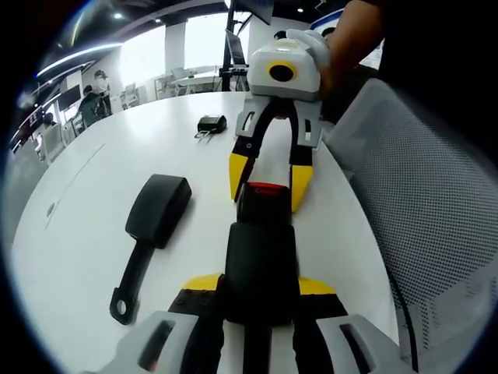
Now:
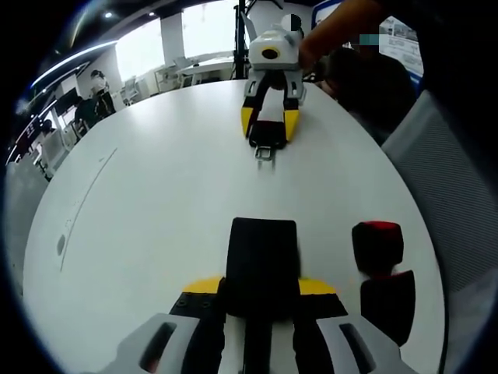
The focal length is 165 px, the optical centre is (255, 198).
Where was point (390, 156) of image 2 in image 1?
[332, 147]
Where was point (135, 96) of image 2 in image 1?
[133, 101]
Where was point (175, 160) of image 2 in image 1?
[140, 149]
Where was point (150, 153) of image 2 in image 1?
[126, 145]
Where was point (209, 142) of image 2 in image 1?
[167, 138]
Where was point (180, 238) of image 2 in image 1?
[125, 194]
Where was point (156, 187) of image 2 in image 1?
[122, 166]
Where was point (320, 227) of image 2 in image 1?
[217, 191]
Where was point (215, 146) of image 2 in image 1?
[169, 140]
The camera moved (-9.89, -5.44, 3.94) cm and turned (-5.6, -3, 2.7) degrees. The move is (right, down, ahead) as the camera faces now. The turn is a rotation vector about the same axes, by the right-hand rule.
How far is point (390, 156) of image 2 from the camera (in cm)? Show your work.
In image 1: (332, 147)
Lens distortion: too large to triangulate
Depth ≈ 23.3 cm
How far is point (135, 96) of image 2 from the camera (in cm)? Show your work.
In image 1: (133, 101)
Lens distortion: too large to triangulate
Depth ≈ 265.6 cm
